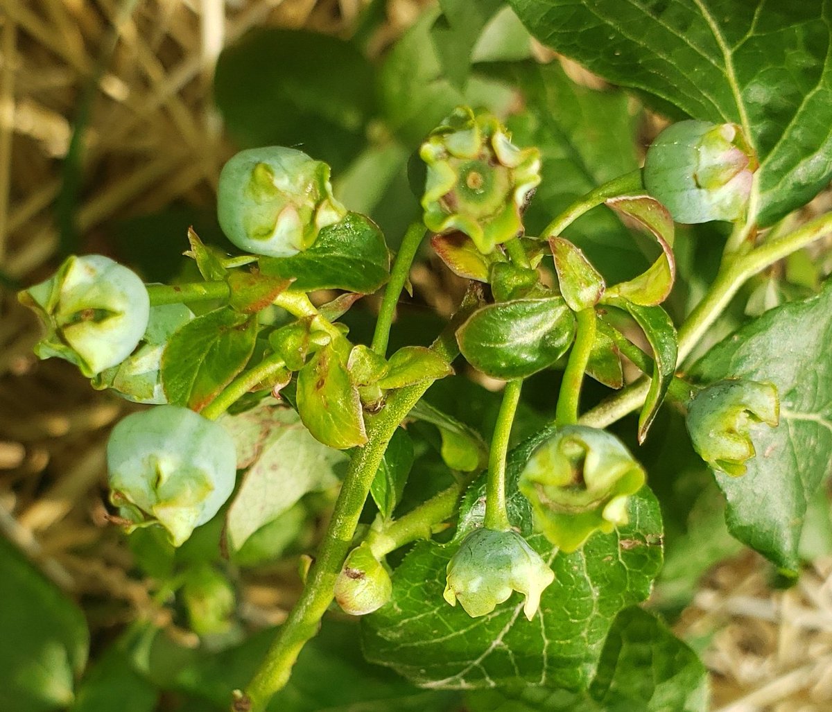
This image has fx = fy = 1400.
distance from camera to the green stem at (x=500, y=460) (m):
0.09
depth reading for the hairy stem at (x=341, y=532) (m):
0.10
